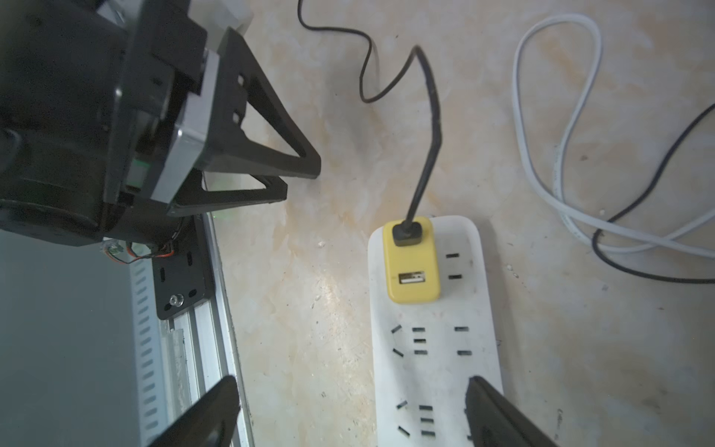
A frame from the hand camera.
the yellow adapter near 411,267 z-depth: 12.3cm
depth margin the surface at 362,191 over the surface at 598,412: 7.6cm
distance from the marbled bench near 309,309 to the yellow adapter near 411,267: 12.3cm
